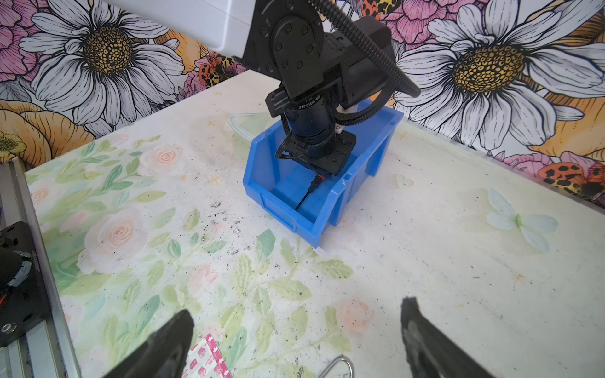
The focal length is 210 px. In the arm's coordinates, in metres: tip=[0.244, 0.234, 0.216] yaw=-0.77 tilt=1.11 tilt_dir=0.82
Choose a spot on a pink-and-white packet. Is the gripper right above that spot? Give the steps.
Pink-and-white packet: at (206, 364)
Going straight down, the gripper lands at: (300, 350)
Gap right in the image ~ -0.113 m
Gap up in the image ~ -0.012 m
Image right, in the arm's axes = (cos(yaw), sin(yaw)) = (cos(-0.77), sin(-0.77)) = (0.718, -0.696)
Image up, in the arm's axes = (-sin(yaw), cos(yaw)) = (0.696, 0.718)
Move = gap right * image right + gap up * image up = -0.113 * (0.718, -0.696) + (-0.012) * (0.696, 0.718) = (-0.089, 0.070) m
New position = tip + move = (0.244, 0.234) + (-0.089, 0.070) = (0.155, 0.304) m
Length of the move = sqrt((-0.089)**2 + 0.070**2) = 0.113 m
Lined up (within 0.02 m)? 0.113 >= 0.02, so no
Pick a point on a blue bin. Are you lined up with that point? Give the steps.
Blue bin: at (278, 180)
Going straight down, the gripper lands at: (300, 350)
Gap right in the image ~ -0.038 m
Gap up in the image ~ 0.254 m
Image right, in the arm's axes = (cos(yaw), sin(yaw)) = (cos(-0.77), sin(-0.77)) = (0.718, -0.696)
Image up, in the arm's axes = (-sin(yaw), cos(yaw)) = (0.696, 0.718)
Move = gap right * image right + gap up * image up = -0.038 * (0.718, -0.696) + 0.254 * (0.696, 0.718) = (0.149, 0.209) m
New position = tip + move = (0.244, 0.234) + (0.149, 0.209) = (0.393, 0.443) m
Length of the move = sqrt(0.149**2 + 0.209**2) = 0.257 m
Lined up (within 0.02 m)? 0.257 >= 0.02, so no
